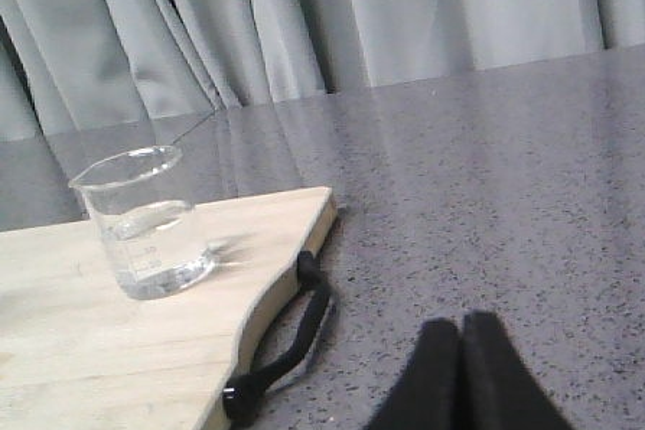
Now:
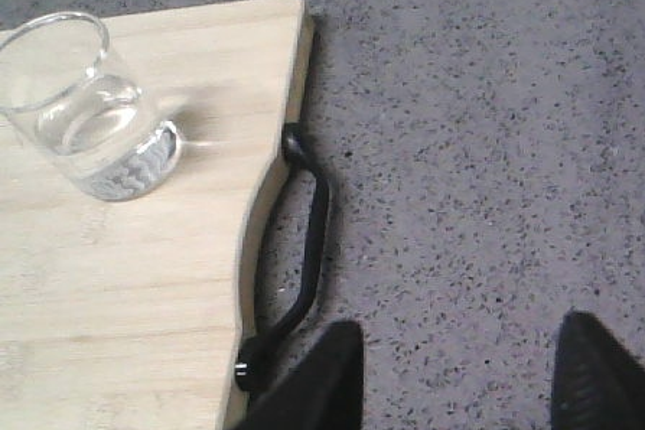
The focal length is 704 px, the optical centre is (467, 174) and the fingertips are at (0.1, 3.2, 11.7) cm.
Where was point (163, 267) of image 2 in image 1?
[177, 332]
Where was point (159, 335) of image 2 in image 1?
[161, 370]
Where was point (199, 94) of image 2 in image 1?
[236, 239]
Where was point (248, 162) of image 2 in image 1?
[266, 270]
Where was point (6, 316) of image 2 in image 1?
[32, 370]
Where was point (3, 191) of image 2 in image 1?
[59, 300]
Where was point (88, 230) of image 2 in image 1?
[121, 316]
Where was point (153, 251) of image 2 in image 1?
[171, 324]
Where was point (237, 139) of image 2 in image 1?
[259, 259]
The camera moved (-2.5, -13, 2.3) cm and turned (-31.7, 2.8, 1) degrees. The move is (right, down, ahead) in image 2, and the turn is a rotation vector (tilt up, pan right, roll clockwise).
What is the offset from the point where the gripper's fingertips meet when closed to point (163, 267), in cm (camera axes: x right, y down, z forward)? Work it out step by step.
In image 1: (177, 332)
Lens distortion: small
Corrected for the turn = (177, 332) rotated by (31.7, -2.8, -1) degrees = (125, -64)
Parallax in y = -64 - 267 = -331 px
Pixels from centre = -64 - 174 = -238 px
Depth = (focal length * move down - pixels from centre * move ahead) / parallax = (704 * (-13) - (-238) * 2.3) / (-331) = (-9152 - (-547.4)) / (-331) = -8604.6 / (-331) = 26.0 cm
Right of the camera = (x - centre x) * depth / focal length = (163 - 467) * 26.0 / 704 = -11.2 cm
Down from the camera = (y - centre y) * depth / focal length = (267 - 174) * 26.0 / 704 = 3.4 cm
From the fingertips = (right, down, depth) - fingertips = (-11.2, 3.4, 26.0) - (0.1, 3.2, 11.7) = (-11.3, 0.2, 14.3) cm
Between the fingers? no
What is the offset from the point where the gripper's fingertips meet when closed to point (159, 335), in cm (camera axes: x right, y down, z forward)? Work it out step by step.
In image 1: (161, 370)
Lens distortion: small
Corrected for the turn = (161, 370) rotated by (31.7, -2.8, -1) degrees = (118, -24)
Parallax in y = -24 - 335 = -359 px
Pixels from centre = -24 - 174 = -198 px
Depth = (focal length * move down - pixels from centre * move ahead) / parallax = (704 * (-13) - (-198) * 2.3) / (-359) = (-9152 - (-455.4)) / (-359) = -8696.6 / (-359) = 24.2 cm
Right of the camera = (x - centre x) * depth / focal length = (159 - 467) * 24.2 / 704 = -10.6 cm
Down from the camera = (y - centre y) * depth / focal length = (335 - 174) * 24.2 / 704 = 5.5 cm
From the fingertips = (right, down, depth) - fingertips = (-10.6, 5.5, 24.2) - (0.1, 3.2, 11.7) = (-10.7, 2.3, 12.5) cm
Between the fingers? no
